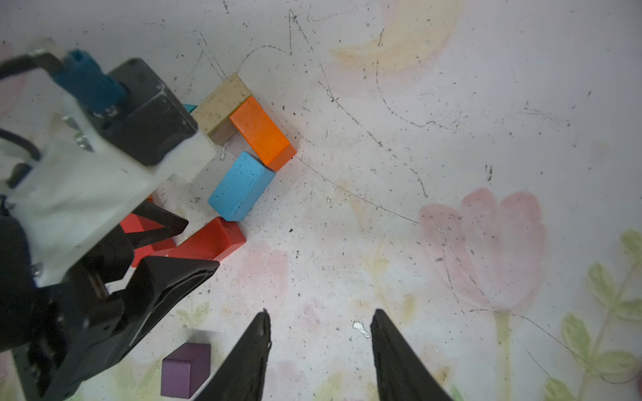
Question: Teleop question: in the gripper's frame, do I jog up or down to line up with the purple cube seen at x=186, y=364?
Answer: down

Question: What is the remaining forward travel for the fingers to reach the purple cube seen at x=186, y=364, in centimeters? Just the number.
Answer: 5.4

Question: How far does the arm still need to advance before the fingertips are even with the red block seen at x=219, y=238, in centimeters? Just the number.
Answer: 10.5

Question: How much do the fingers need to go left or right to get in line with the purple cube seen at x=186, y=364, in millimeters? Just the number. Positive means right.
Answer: -118

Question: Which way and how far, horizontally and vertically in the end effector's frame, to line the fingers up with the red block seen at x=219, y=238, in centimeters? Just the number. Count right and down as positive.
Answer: [-9.1, 3.5]

